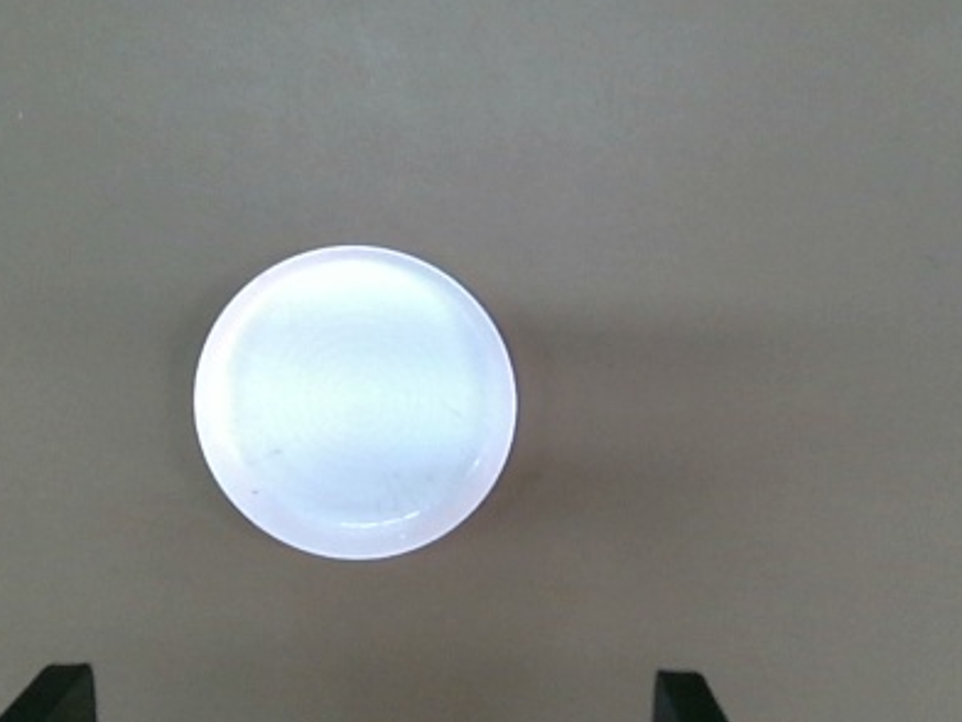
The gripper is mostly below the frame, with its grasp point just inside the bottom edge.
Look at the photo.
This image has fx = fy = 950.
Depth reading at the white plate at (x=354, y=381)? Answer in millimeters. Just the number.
560
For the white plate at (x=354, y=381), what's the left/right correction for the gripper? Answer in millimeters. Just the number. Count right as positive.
-39
